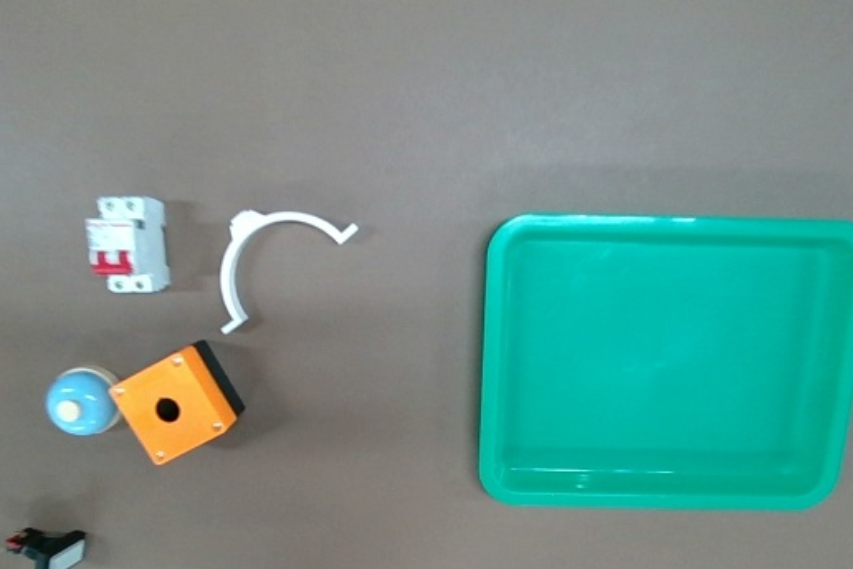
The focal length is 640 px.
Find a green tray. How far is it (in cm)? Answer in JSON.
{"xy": [673, 358], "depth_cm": 58.3}
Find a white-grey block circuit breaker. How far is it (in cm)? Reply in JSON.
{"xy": [126, 235], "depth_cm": 50.5}
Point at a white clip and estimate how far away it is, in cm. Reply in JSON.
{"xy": [247, 222], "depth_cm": 54.8}
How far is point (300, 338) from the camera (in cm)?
58.5
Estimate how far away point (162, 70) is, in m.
0.530
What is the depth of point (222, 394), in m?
0.565
